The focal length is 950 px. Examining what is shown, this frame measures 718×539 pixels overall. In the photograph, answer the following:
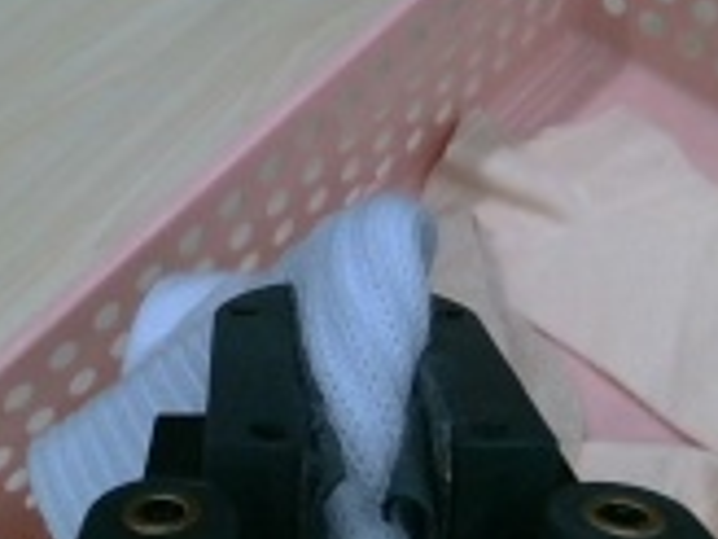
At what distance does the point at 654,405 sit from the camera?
29.7 centimetres

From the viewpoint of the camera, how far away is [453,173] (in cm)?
33.0

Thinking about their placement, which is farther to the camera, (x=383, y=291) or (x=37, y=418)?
(x=37, y=418)

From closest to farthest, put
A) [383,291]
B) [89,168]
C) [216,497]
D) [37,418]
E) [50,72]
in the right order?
[216,497]
[383,291]
[37,418]
[89,168]
[50,72]

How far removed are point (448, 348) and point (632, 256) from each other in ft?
0.77

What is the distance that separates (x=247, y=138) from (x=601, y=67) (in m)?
0.17

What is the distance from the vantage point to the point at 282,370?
0.09 metres

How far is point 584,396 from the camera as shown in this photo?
0.986 ft

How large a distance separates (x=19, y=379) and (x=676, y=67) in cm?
24.9

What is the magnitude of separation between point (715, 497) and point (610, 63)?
0.537ft

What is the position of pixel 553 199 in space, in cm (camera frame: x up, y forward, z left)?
(2.3, 32.8, -6.4)

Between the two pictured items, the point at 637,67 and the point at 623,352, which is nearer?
the point at 623,352

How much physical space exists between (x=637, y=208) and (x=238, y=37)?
0.543 ft

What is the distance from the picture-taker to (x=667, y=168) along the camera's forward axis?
336 millimetres

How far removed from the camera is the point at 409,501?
8.9 centimetres

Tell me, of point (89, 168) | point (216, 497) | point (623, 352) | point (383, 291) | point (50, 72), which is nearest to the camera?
point (216, 497)

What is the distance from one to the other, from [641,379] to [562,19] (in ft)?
0.45

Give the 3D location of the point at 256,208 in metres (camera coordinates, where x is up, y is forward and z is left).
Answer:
(0.017, 0.270, 0.030)

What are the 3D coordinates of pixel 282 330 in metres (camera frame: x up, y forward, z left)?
(-0.007, 0.103, 0.009)

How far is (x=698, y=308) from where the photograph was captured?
312 millimetres

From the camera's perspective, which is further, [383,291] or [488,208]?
[488,208]

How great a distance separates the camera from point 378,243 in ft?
0.39

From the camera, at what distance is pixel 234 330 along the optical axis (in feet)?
0.34
